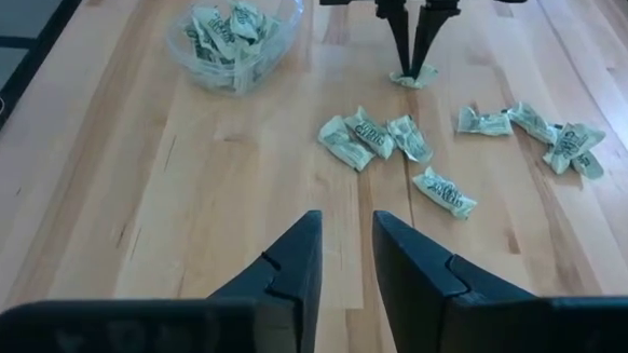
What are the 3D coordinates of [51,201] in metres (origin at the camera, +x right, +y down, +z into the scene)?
(-0.209, 0.020, 0.282)

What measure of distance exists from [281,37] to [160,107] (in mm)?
135

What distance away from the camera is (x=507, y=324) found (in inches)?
1.85

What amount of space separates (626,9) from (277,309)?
659 millimetres

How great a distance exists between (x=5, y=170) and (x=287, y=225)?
239mm

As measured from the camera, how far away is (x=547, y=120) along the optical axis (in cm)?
35.6

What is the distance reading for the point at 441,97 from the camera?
0.364 m

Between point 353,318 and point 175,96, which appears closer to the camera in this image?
point 353,318

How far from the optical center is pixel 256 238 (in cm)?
27.6

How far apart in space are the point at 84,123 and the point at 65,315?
0.347 meters

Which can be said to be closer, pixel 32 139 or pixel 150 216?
pixel 150 216

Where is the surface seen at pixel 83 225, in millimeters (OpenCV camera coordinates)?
(-178, 37, 274)

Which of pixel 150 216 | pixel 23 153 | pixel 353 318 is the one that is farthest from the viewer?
pixel 23 153

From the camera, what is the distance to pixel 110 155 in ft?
1.006

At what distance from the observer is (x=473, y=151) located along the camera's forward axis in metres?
0.329

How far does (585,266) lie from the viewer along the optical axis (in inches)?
10.88

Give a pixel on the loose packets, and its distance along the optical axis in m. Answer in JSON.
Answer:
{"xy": [372, 136], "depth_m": 0.323}

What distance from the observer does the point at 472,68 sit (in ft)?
1.278
